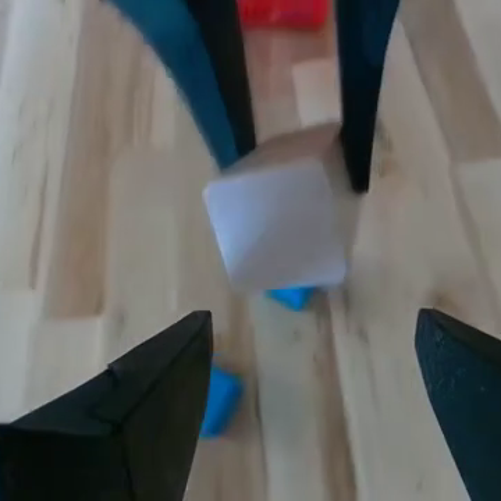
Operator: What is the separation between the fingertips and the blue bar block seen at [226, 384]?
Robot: 0.123 meters
